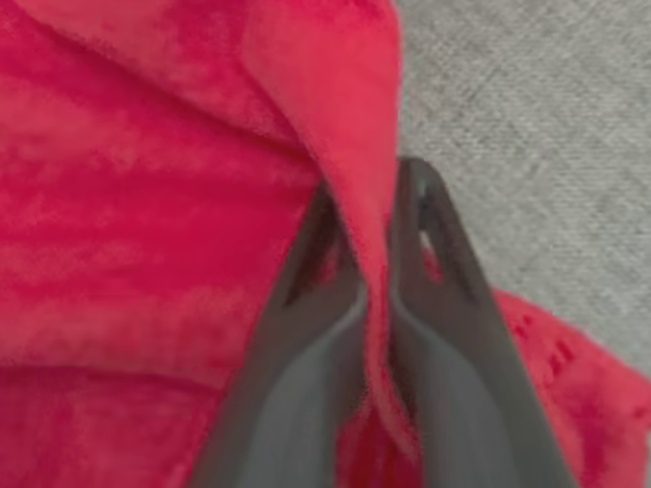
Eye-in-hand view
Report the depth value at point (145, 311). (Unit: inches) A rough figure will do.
4 in
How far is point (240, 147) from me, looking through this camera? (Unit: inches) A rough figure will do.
5 in
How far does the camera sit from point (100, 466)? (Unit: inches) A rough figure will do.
5 in
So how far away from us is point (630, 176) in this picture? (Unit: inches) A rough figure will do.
5 in
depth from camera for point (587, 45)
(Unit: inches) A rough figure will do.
5 in
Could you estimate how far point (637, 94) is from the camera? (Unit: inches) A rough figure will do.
5 in
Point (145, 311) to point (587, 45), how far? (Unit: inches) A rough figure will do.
3 in
